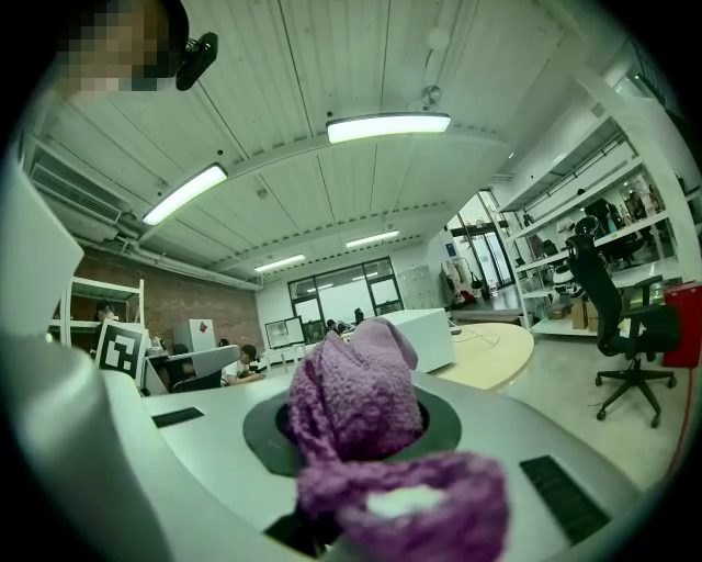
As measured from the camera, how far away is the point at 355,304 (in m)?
5.25

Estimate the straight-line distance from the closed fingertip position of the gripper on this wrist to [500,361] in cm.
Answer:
79.5

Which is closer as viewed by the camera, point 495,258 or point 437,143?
point 437,143

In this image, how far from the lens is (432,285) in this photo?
456.4 cm

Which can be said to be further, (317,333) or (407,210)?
(317,333)

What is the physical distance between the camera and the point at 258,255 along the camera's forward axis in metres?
3.29

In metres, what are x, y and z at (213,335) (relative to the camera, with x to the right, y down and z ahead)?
(-2.542, 0.945, 2.367)

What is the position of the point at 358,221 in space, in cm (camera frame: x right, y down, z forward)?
(6.8, -129.0, 334.3)

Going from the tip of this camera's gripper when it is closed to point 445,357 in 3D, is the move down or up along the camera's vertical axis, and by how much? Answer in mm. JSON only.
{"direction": "down", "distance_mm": 282}

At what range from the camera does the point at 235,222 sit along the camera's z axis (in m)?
2.32

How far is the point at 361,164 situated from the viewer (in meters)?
1.94

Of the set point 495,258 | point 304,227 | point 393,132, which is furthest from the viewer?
point 495,258

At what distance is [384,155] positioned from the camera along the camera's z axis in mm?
1855

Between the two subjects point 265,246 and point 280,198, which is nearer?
point 280,198

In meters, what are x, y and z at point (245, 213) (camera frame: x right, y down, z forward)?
(-1.732, -1.094, 2.224)

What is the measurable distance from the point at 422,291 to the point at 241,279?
5580mm

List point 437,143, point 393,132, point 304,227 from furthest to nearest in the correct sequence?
point 304,227 → point 437,143 → point 393,132

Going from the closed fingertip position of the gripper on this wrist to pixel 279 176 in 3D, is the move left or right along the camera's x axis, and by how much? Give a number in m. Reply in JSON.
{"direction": "left", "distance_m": 0.956}

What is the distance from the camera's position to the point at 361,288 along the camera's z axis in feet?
17.45

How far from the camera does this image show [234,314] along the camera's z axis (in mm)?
3844

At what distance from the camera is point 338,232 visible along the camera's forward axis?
3.32 metres

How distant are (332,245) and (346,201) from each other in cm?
175.7

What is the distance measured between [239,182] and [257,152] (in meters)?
0.53

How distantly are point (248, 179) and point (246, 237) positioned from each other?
148.8 centimetres

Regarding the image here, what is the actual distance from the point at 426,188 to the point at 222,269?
4.70 metres

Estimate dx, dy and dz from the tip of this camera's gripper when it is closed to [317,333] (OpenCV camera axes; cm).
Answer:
(-118.3, 155.5, 498.1)

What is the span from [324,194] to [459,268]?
4616 mm
